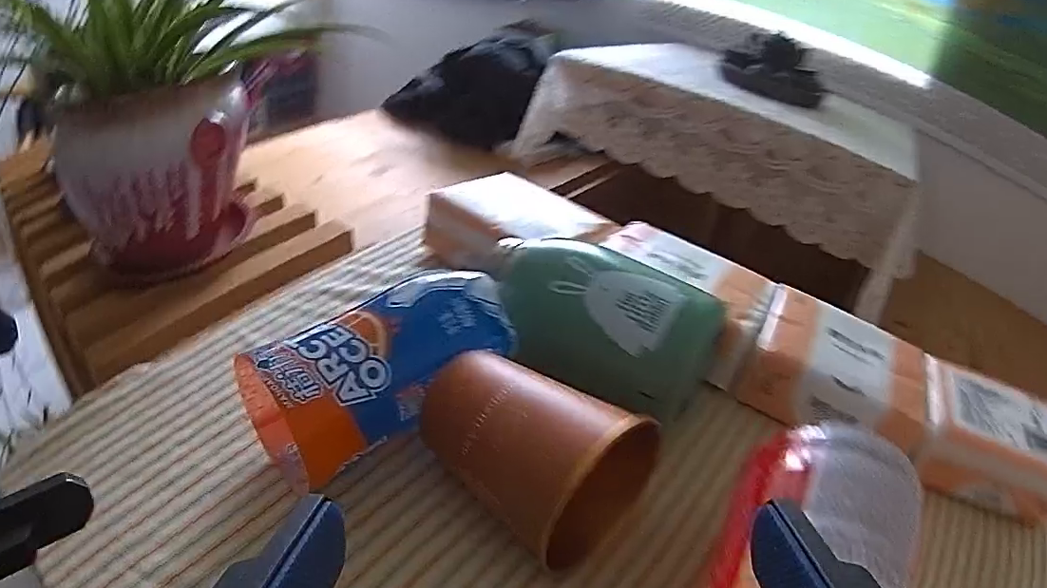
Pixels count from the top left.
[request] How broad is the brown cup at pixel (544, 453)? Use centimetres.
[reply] Roughly 5.8cm.
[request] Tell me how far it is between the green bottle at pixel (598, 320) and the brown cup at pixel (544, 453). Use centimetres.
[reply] Close to 8.7cm.
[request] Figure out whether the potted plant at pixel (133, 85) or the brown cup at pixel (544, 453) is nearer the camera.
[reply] The brown cup is closer to the camera.
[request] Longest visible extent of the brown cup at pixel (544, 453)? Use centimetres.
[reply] around 10.0cm
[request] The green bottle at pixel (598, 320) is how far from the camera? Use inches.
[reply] Around 10.8in.
